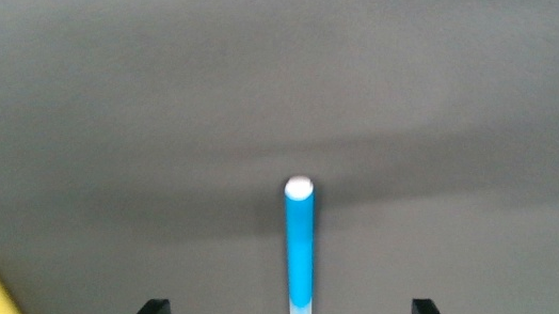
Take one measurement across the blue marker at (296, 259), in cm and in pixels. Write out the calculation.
Actual size ≈ 1.6 cm
Edges: (287, 259), (314, 259)
Size in pixels = 314 - 287 = 27 px
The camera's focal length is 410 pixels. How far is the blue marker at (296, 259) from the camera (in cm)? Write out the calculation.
Distance = focal length · actual size / size in pixels = 410 · 1.6 / 27 = 24.3 cm
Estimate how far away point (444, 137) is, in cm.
21.1
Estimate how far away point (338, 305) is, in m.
0.285
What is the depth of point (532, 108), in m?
0.201
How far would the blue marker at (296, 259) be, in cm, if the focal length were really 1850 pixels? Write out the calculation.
Distance = focal length · actual size / size in pixels = 1850 · 1.6 / 27 = 109.6 cm
